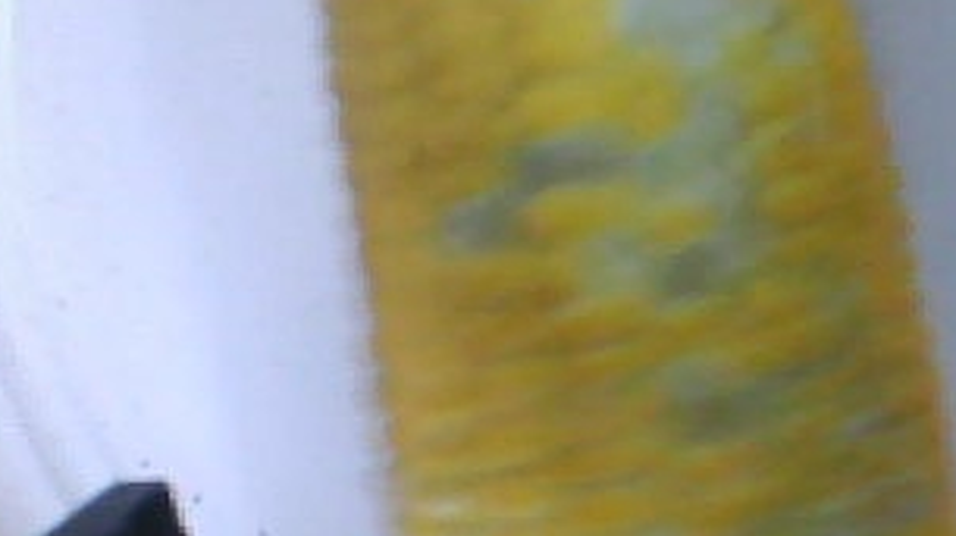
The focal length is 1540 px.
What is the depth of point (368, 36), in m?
0.12
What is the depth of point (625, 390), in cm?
10.9
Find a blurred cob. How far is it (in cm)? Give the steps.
Pixel: (647, 117)
Endpoints: (371, 294), (899, 203)
Span in pixels = √((899 − 371)² + (294 − 203)²) = 536 px
Actual span ≈ 4.1 cm
Distance from the camera = focal length × actual span / span in pixels = 1540 × 4.1 / 536 = 11.8 cm
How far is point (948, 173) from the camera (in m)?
0.15
